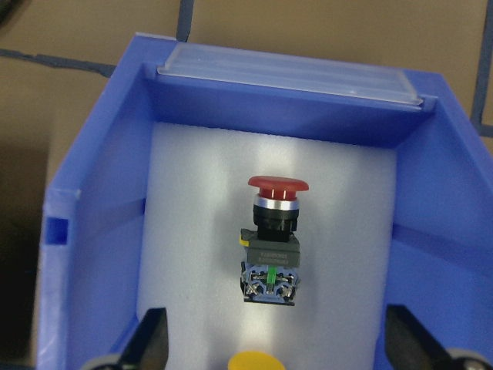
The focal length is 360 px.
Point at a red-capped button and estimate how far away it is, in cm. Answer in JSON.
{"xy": [274, 188], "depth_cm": 21.9}
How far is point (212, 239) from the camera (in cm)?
25.7
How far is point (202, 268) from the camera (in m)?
0.257
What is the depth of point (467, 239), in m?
0.184
